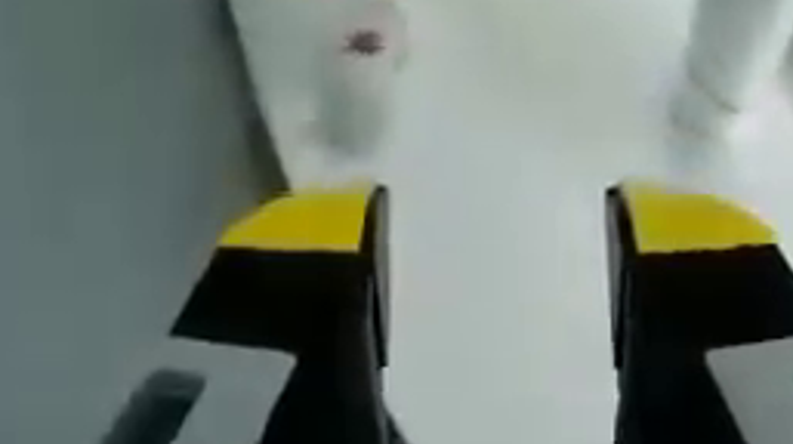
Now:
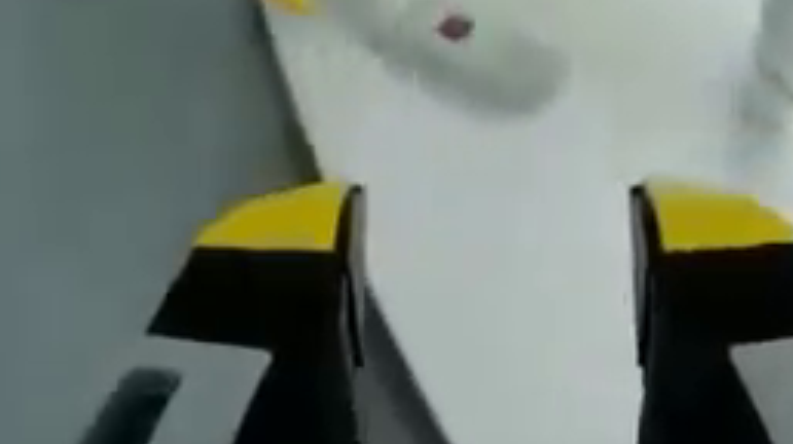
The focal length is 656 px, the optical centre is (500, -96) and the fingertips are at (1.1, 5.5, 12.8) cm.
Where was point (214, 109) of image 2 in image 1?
[184, 110]
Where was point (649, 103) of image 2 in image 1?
[594, 108]
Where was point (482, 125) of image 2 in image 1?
[435, 126]
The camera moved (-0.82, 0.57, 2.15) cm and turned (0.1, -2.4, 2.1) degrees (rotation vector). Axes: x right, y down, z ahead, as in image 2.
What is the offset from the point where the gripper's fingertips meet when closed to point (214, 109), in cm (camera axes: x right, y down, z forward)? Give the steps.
Same point in image 1: (184, 110)
Lens distortion: too large to triangulate
Depth by eye ≈ 31.9 cm
Right of the camera ≈ -15.5 cm
Down from the camera ≈ 11.2 cm
From the fingertips = (right, down, depth) − fingertips = (-15.5, 11.2, 31.9) − (1.1, 5.5, 12.8) = (-16.6, 5.7, 19.1) cm
If I closed now, would that point be between the fingertips? no
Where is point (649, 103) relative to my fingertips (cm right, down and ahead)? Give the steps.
Same point in image 1: (594, 108)
Lens distortion: too large to triangulate
Depth by eye ≈ 29.9 cm
Right of the camera ≈ 7.2 cm
Down from the camera ≈ 9.6 cm
From the fingertips = (right, down, depth) − fingertips = (7.2, 9.6, 29.9) − (1.1, 5.5, 12.8) = (6.1, 4.1, 17.1) cm
If I closed now, would that point be between the fingertips? no
